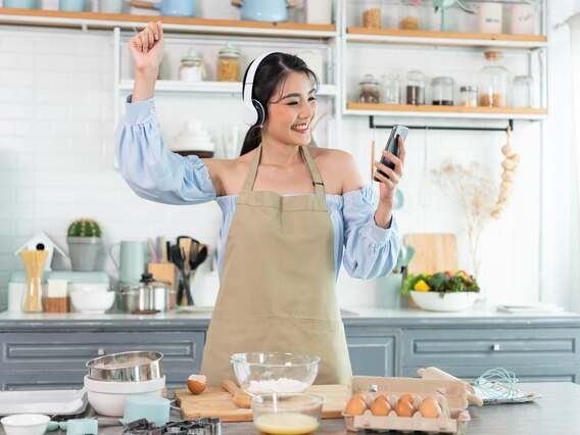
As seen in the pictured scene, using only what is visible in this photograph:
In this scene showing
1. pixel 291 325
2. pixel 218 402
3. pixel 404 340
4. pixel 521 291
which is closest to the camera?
pixel 218 402

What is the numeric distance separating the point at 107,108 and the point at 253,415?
11.5 feet

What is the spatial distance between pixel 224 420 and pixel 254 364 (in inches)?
7.0

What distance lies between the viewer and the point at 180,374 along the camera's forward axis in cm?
461

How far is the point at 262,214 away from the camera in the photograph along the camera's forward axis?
9.78 ft

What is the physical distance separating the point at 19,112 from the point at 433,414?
3.82 metres

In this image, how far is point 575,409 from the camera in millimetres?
2521

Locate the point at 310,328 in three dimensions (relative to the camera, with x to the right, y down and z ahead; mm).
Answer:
(71, 375, 2938)

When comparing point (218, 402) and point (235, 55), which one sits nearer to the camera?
point (218, 402)

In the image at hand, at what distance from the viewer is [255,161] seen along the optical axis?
122 inches

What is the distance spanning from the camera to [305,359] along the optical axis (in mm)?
2449

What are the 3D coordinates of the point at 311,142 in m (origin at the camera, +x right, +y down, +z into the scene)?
(0.13, -0.45, 5.19)

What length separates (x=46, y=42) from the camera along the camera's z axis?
5.26 metres

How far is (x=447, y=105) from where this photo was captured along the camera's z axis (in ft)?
18.0

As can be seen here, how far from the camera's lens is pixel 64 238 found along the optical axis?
17.3ft

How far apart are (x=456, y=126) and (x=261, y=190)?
2934mm

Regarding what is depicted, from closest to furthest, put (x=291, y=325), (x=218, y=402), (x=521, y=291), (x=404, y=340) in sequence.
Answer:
(x=218, y=402)
(x=291, y=325)
(x=404, y=340)
(x=521, y=291)

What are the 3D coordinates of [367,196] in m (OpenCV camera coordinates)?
(0.27, -0.07, 3.06)

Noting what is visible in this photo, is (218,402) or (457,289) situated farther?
(457,289)

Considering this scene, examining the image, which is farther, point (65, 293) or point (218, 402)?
point (65, 293)

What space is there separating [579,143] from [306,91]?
116 inches

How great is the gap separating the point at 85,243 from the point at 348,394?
308cm

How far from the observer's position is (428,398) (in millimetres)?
2220
